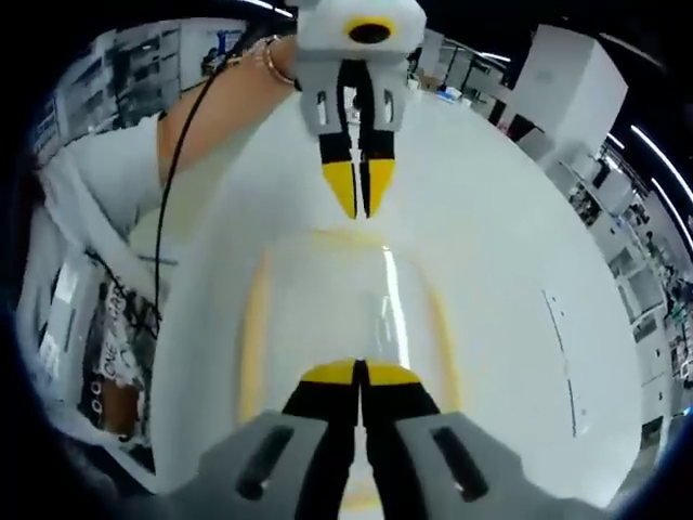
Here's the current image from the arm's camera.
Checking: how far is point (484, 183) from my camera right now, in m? Its depth is about 0.477 m.
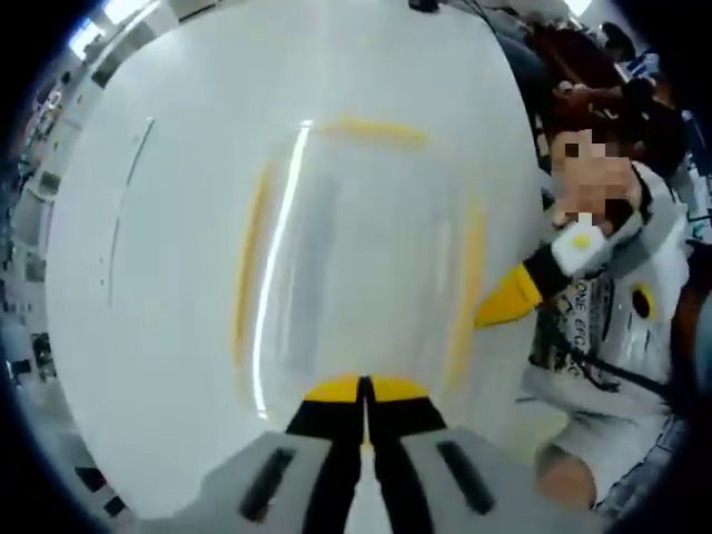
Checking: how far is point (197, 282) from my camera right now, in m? Its depth is about 0.195 m.
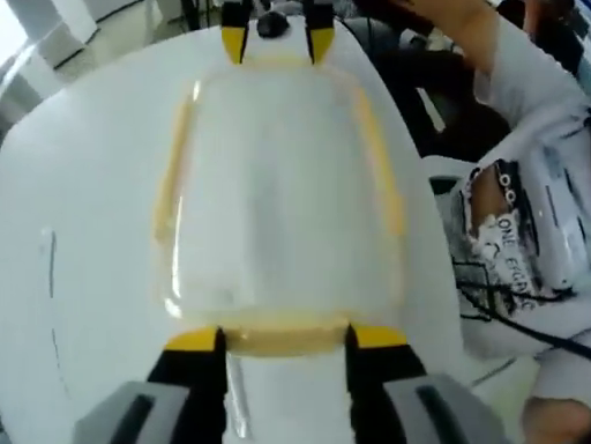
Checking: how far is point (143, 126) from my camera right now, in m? Its depth is about 0.302 m.
